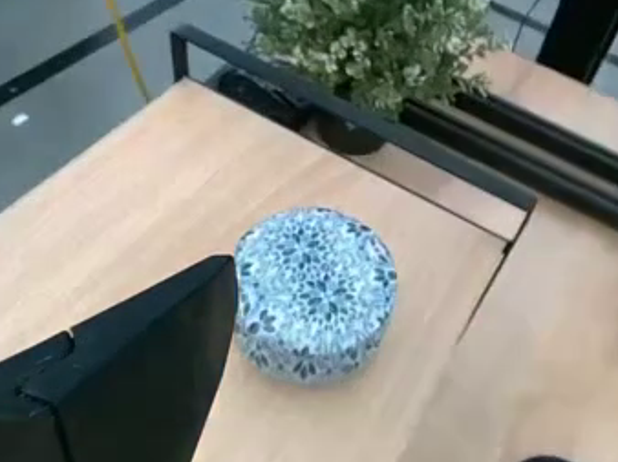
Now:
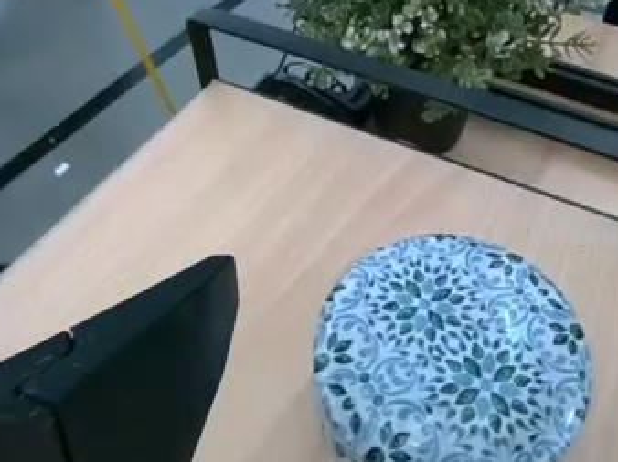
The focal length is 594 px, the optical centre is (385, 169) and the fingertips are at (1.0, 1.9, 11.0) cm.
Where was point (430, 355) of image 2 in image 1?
[298, 277]
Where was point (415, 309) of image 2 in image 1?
[295, 250]
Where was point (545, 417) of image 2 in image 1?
[358, 317]
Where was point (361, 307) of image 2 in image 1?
[261, 245]
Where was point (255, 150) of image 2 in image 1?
[208, 136]
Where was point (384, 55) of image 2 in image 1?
[322, 72]
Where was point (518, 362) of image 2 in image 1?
[349, 287]
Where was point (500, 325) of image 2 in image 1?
[344, 265]
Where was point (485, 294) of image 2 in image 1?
[339, 247]
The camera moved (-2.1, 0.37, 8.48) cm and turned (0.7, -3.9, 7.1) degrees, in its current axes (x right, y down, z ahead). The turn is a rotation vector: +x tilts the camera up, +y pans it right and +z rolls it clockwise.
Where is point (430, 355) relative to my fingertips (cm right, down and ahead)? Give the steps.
Match in image 1: (298, 277)
Lens distortion: small
Without the rotation = (298, 277) rotated by (-0.7, 3.9, -7.1) degrees = (353, 291)
Parallax in x = 353 - 430 = -77 px
Pixels from centre = 353 - 385 = -32 px
Depth = (focal length * move right - pixels from centre * move ahead) / parallax = (594 * (-2.1) - (-32) * 8.48) / (-77) = (-1247.4 - (-271.36)) / (-77) = -976.04 / (-77) = 12.7 cm
Right of the camera = (x - centre x) * depth / focal length = (430 - 385) * 12.7 / 594 = 1.0 cm
Down from the camera = (y - centre y) * depth / focal length = (355 - 169) * 12.7 / 594 = 4.0 cm
From the fingertips = (right, down, depth) - fingertips = (1.0, 4.0, 12.7) - (1.0, 1.9, 11.0) = (0.0, 2.1, 1.7) cm
Between the fingers? no
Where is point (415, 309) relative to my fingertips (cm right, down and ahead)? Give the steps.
Match in image 1: (295, 250)
Lens distortion: small
Without the rotation = (295, 250) rotated by (-0.7, 3.9, -7.1) degrees = (347, 265)
Parallax in x = 347 - 415 = -68 px
Pixels from centre = 347 - 385 = -38 px
Depth = (focal length * move right - pixels from centre * move ahead) / parallax = (594 * (-2.1) - (-38) * 8.48) / (-68) = (-1247.4 - (-322.24)) / (-68) = -925.16 / (-68) = 13.6 cm
Right of the camera = (x - centre x) * depth / focal length = (415 - 385) * 13.6 / 594 = 0.7 cm
Down from the camera = (y - centre y) * depth / focal length = (309 - 169) * 13.6 / 594 = 3.2 cm
From the fingertips = (right, down, depth) - fingertips = (0.7, 3.2, 13.6) - (1.0, 1.9, 11.0) = (-0.3, 1.3, 2.6) cm
Between the fingers? no
